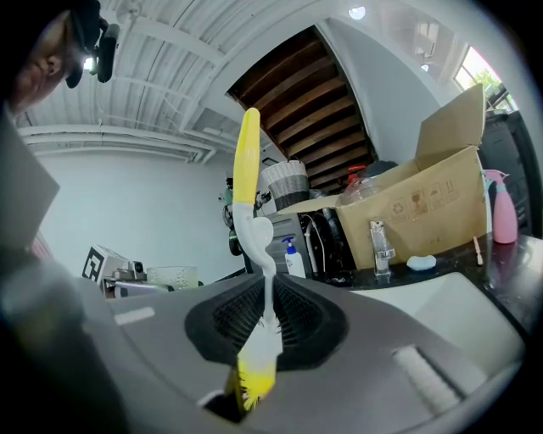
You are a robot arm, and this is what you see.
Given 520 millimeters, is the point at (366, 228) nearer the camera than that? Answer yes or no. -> Yes
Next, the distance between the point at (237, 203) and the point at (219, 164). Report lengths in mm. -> 2795 millimeters
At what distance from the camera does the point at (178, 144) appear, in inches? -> 61.3 inches
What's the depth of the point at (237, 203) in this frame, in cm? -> 9.2 centimeters
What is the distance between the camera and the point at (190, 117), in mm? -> 1231 millimeters
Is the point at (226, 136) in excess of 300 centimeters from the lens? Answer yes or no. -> No
